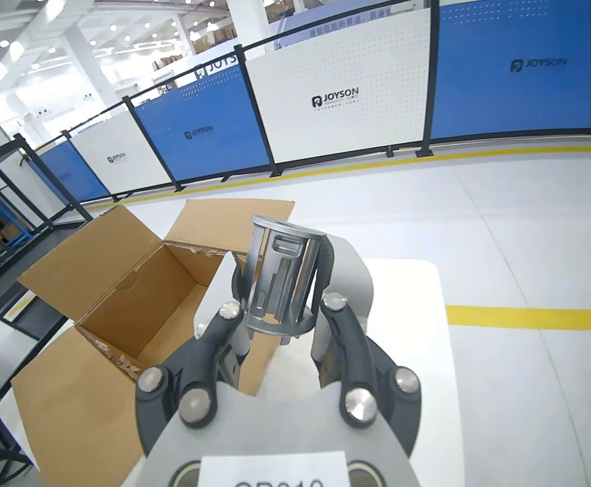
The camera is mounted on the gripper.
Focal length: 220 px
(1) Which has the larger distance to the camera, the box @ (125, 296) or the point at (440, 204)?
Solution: Out of the box @ (125, 296) and the point at (440, 204), the one further from the camera is the point at (440, 204).
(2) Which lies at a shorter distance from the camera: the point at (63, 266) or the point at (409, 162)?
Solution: Between the point at (63, 266) and the point at (409, 162), the lens is nearest to the point at (63, 266).
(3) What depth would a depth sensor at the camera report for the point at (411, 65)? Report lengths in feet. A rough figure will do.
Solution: Seen from the camera, the point at (411, 65) lies at a depth of 5 ft.
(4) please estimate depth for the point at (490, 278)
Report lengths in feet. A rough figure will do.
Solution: The z-distance from the camera to the point at (490, 278) is 3 ft.
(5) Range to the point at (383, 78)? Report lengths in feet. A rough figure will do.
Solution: By my estimate, the point at (383, 78) is 6 ft from the camera.
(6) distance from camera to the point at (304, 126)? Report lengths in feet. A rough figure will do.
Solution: Measured from the camera, the point at (304, 126) is 7 ft away.
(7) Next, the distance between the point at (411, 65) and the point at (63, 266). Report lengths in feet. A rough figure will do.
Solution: A string stretched from the point at (411, 65) to the point at (63, 266) would measure 8 ft.
